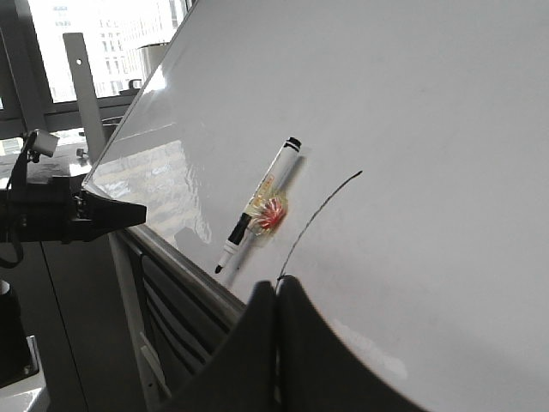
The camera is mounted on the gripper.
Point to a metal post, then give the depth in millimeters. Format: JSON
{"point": [82, 87], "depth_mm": 797}
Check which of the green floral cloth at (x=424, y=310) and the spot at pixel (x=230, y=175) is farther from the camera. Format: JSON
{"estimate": null}
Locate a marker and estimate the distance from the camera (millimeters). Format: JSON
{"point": [277, 171], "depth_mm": 374}
